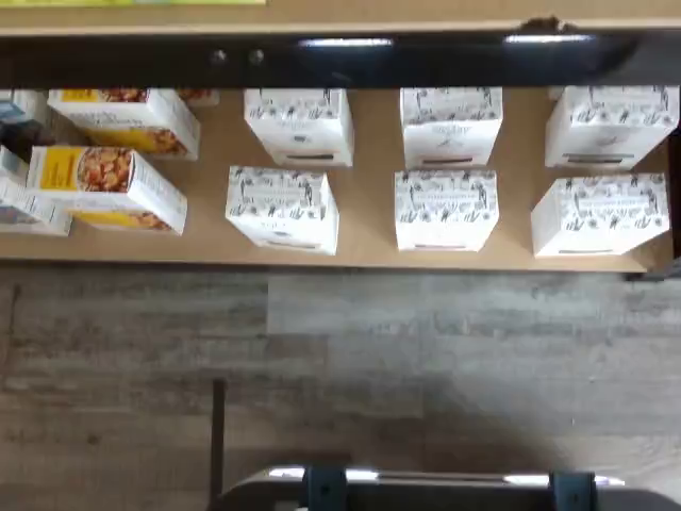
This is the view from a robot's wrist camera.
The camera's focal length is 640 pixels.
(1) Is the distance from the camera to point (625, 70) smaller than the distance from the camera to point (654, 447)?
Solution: yes
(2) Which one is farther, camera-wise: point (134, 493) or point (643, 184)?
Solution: Point (134, 493), by depth.
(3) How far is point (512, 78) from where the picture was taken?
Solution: Somewhere near 35.2 cm.
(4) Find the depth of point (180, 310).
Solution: Around 104.3 cm.
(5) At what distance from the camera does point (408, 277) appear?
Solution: Roughly 101.6 cm from the viewpoint.
